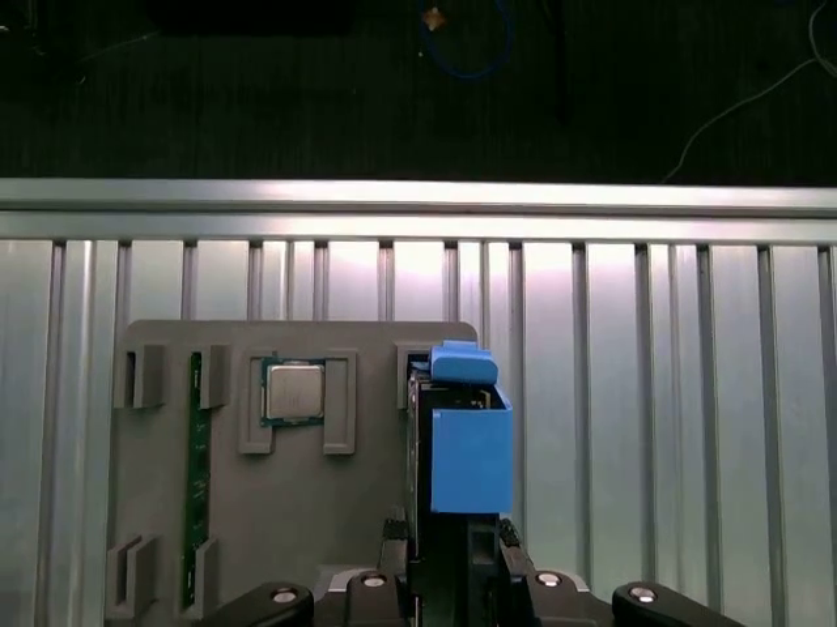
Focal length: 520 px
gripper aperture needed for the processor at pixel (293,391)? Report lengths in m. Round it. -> 0.03 m
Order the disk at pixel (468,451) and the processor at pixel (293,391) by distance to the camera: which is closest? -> The disk
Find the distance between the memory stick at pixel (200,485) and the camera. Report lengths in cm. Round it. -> 28 cm
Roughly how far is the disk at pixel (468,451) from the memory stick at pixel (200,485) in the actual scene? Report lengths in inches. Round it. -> 8 in
